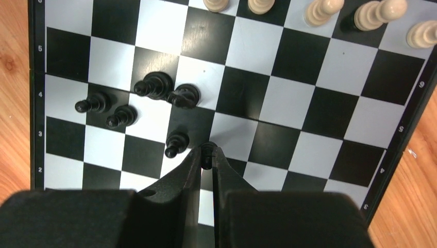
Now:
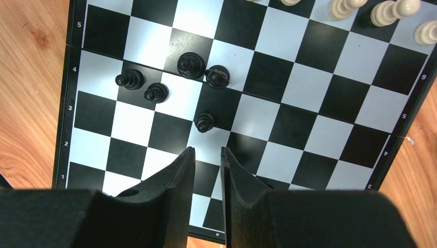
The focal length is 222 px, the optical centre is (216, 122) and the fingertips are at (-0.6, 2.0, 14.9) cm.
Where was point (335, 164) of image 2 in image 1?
[325, 184]
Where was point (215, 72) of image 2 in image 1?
[176, 95]
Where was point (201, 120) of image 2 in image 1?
[171, 144]
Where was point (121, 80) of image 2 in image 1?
[82, 106]
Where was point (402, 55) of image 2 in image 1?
[394, 61]
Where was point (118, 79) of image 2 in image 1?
[78, 106]
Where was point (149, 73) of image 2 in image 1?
[115, 95]
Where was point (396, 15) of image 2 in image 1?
[380, 19]
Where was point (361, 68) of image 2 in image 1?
[347, 79]
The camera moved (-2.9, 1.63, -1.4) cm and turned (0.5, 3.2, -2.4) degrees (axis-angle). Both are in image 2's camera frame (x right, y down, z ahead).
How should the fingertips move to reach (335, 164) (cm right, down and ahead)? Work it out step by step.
Same point in image 1: (325, 184)
Lens distortion: small
Without the rotation = (325, 184) rotated by (-0.5, -3.2, 2.4) degrees = (308, 189)
Shift in x = 308 - 335 = -27 px
Pixels from centre = 308 - 216 = 92 px
Depth = (focal length * move right - pixels from centre * move ahead) / shift = (222 * (-2.9) - 92 * (-1.4)) / (-27) = (-643.8 - (-128.8)) / (-27) = -515 / (-27) = 19.1 cm
Right of the camera = (x - centre x) * depth / focal length = (335 - 216) * 19.1 / 222 = 10.2 cm
Down from the camera = (y - centre y) * depth / focal length = (164 - 122) * 19.1 / 222 = 3.6 cm
Offset = (right, down, depth) - fingertips = (10.2, 3.6, 19.1) - (-0.6, 2.0, 14.9) = (10.8, 1.6, 4.2) cm
If I closed now, would that point be between the fingertips? no
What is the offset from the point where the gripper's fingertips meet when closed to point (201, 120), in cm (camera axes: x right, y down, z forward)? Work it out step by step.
Same point in image 1: (171, 144)
Lens distortion: small
Without the rotation = (171, 144) rotated by (-0.5, -3.2, 2.4) degrees = (157, 144)
Shift in x = 157 - 201 = -44 px
Pixels from centre = 157 - 216 = -59 px
Depth = (focal length * move right - pixels from centre * move ahead) / shift = (222 * (-2.9) - (-59) * (-1.4)) / (-44) = (-643.8 - 82.6) / (-44) = -726.4 / (-44) = 16.5 cm
Right of the camera = (x - centre x) * depth / focal length = (201 - 216) * 16.5 / 222 = -1.1 cm
Down from the camera = (y - centre y) * depth / focal length = (120 - 122) * 16.5 / 222 = -0.1 cm
Offset = (right, down, depth) - fingertips = (-1.1, -0.1, 16.5) - (-0.6, 2.0, 14.9) = (-0.5, -2.1, 1.6) cm
If I closed now, would that point be between the fingertips? no
